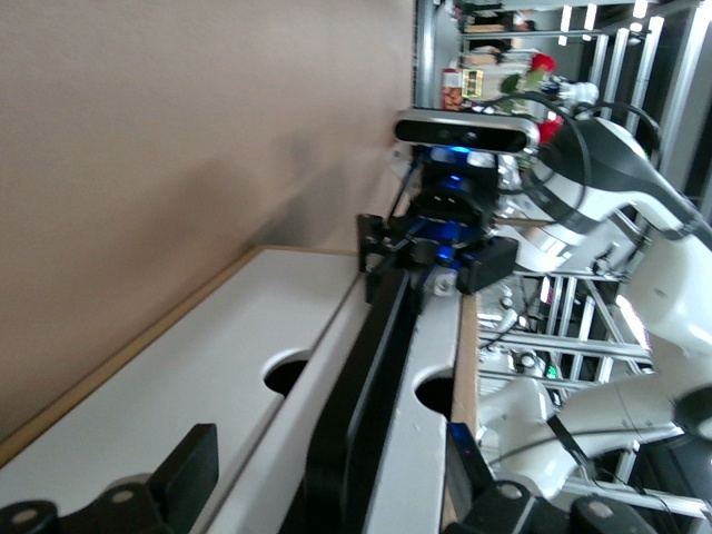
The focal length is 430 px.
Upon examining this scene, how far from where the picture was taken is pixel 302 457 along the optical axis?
183 mm

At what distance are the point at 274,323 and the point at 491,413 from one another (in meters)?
0.74

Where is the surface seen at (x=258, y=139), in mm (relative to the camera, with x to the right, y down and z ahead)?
(-95, -124, 403)

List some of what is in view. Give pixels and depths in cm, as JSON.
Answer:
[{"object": "handle", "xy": [356, 412], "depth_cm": 15.7}]

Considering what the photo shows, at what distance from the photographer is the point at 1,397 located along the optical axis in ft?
0.63

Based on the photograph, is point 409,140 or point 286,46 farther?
point 286,46

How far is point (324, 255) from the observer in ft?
1.26

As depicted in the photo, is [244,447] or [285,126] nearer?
[244,447]

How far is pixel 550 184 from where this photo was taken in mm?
445

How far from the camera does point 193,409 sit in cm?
21.8

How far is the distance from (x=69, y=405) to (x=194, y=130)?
0.20m

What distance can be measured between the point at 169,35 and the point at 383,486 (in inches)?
11.48

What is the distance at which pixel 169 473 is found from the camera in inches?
4.68

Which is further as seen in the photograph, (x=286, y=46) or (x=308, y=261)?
(x=286, y=46)

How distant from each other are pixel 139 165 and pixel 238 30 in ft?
0.55

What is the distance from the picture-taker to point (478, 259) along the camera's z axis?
31.3cm

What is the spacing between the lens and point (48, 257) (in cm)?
20.8

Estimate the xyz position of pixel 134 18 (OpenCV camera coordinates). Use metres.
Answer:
(-0.130, -0.146, 0.246)
